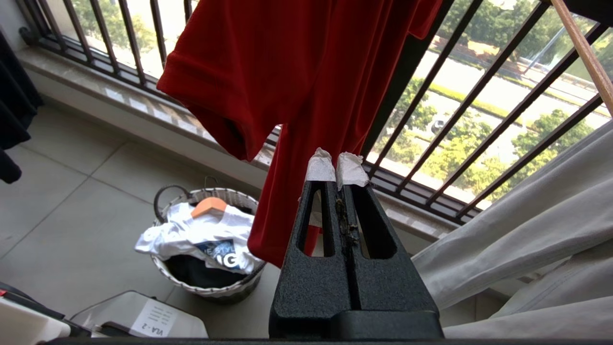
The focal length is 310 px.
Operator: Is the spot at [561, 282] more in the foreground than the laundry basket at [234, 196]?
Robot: yes
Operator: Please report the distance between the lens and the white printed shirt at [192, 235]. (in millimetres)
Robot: 918 mm.
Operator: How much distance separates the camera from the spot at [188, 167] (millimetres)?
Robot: It's roughly 1448 mm from the lens.
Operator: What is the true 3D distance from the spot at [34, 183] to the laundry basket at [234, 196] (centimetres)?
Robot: Looks like 90.9 cm.
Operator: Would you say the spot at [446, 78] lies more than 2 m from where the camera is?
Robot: no
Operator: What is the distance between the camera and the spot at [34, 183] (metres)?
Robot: The depth is 1.267 m.
